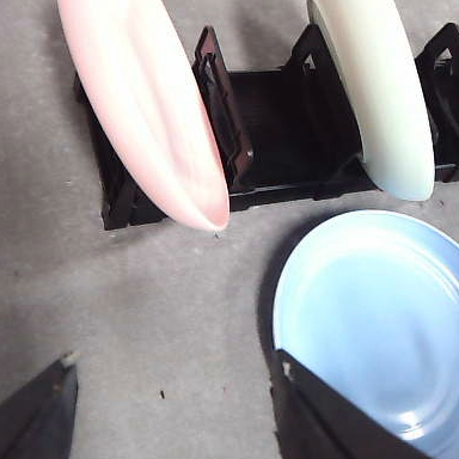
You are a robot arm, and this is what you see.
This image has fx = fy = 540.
(1) Horizontal alignment with the pale cream plate at column 371, row 71 requires moving which way, left or right?
Solution: Right
(2) I'm the arm. In my wrist camera, how far is the pale cream plate at column 371, row 71 above or below where I'm pointing (m)?
Solution: 0.052m up
